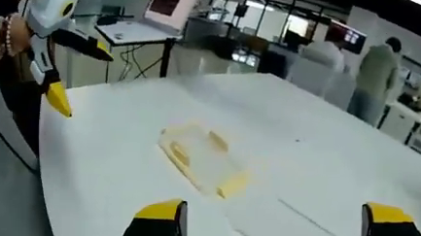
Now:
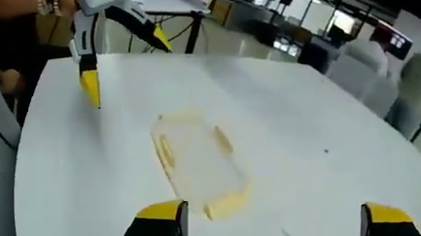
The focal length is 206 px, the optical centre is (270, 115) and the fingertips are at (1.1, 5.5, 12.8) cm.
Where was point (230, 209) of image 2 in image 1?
[236, 189]
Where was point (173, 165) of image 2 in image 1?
[187, 163]
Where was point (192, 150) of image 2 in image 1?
[197, 151]
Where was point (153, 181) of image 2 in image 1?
[170, 177]
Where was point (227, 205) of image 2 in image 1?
[233, 186]
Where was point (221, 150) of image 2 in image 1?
[218, 149]
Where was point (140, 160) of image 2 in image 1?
[158, 164]
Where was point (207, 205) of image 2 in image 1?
[219, 188]
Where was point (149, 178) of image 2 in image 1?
[166, 176]
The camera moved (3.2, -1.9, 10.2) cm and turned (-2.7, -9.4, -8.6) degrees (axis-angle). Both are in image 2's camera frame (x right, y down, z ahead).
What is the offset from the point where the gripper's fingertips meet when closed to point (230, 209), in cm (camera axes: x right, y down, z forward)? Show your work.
Match in image 1: (236, 189)
Lens distortion: too large to triangulate
Depth ≈ 24.7 cm
Right of the camera ≈ -5.2 cm
Down from the camera ≈ 12.4 cm
From the fingertips = (right, down, depth) - fingertips = (-5.2, 12.4, 24.7) - (1.1, 5.5, 12.8) = (-6.3, 6.9, 11.9) cm
Between the fingers? no
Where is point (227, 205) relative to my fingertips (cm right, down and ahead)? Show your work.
Match in image 1: (233, 186)
Lens distortion: too large to triangulate
Depth ≈ 25.0 cm
Right of the camera ≈ -5.7 cm
Down from the camera ≈ 11.9 cm
From the fingertips = (right, down, depth) - fingertips = (-5.7, 11.9, 25.0) - (1.1, 5.5, 12.8) = (-6.8, 6.4, 12.2) cm
Between the fingers? no
